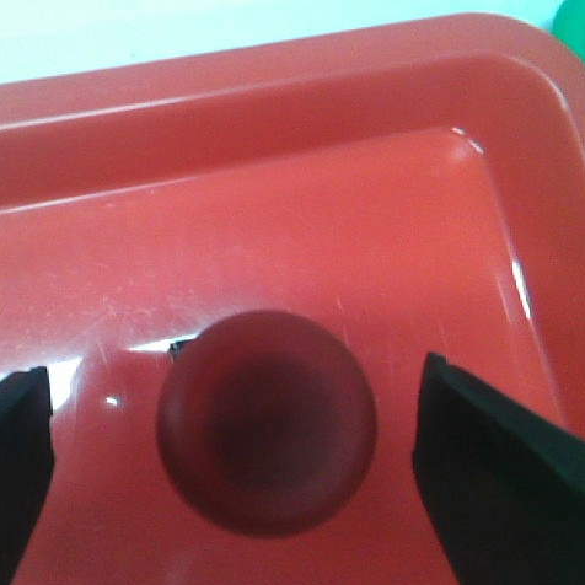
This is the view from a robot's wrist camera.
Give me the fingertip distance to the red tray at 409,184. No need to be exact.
Approximately 104 millimetres.

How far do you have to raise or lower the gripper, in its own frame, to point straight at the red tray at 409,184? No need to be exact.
Up: 32 millimetres.

